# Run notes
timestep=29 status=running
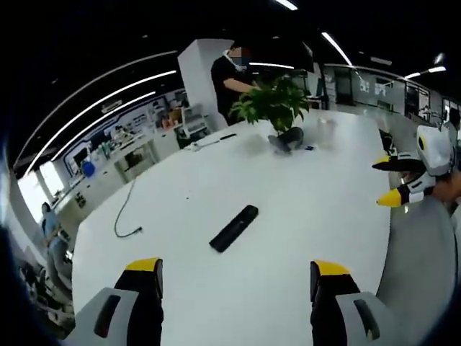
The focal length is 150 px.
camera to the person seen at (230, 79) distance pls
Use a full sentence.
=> From the look of it, the person seen at (230, 79) is 1113 mm from the camera.
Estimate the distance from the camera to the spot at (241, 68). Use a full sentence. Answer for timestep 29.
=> Looking through the camera, the spot at (241, 68) is about 1155 mm away.
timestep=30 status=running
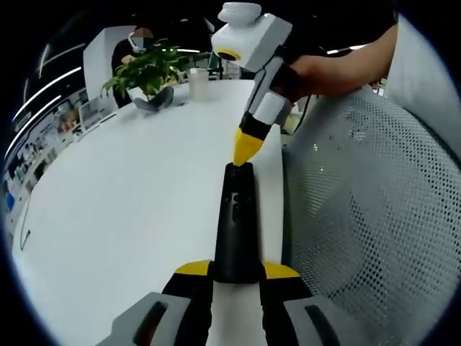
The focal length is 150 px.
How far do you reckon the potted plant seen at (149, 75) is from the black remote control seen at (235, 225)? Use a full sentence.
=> As the crow flies, the potted plant seen at (149, 75) to the black remote control seen at (235, 225) is 657 mm.
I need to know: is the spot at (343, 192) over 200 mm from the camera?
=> no
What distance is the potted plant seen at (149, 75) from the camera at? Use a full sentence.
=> The potted plant seen at (149, 75) is at a depth of 414 mm.
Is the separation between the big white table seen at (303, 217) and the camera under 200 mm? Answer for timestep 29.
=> no
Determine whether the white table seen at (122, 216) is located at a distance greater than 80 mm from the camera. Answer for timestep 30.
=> yes
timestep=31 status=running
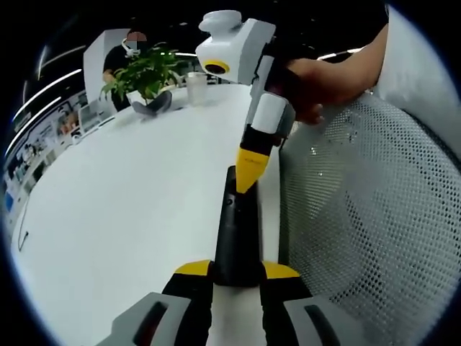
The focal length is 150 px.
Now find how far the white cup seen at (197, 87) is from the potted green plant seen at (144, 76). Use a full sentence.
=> The white cup seen at (197, 87) lies at a distance from the potted green plant seen at (144, 76) of about 237 mm.
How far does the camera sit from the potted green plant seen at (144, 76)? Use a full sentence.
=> The distance between the lens and the potted green plant seen at (144, 76) is 403 mm.
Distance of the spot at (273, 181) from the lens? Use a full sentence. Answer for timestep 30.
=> From where the picture was taken, the spot at (273, 181) is about 199 mm away.
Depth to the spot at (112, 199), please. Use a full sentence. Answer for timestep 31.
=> The spot at (112, 199) appears at a camera distance of 179 mm.
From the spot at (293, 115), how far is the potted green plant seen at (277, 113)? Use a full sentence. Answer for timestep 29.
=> A straight line from the spot at (293, 115) to the potted green plant seen at (277, 113) would be 85 mm long.
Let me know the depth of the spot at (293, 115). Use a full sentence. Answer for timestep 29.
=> The spot at (293, 115) has a depth from the camera of 615 mm.
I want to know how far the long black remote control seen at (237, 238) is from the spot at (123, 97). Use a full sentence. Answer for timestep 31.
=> The distance of the long black remote control seen at (237, 238) from the spot at (123, 97) is about 754 mm.
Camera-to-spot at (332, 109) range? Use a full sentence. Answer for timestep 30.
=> The estimated depth of the spot at (332, 109) from the camera is 141 mm.
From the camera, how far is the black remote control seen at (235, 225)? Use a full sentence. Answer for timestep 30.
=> Looking through the camera, the black remote control seen at (235, 225) is about 121 mm away.
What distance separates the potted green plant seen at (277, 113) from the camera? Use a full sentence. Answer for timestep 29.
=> The z-distance from the camera to the potted green plant seen at (277, 113) is 603 mm.
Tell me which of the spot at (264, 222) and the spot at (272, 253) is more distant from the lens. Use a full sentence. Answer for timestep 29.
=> Between the spot at (264, 222) and the spot at (272, 253), the object deeper in the scene is the spot at (264, 222).
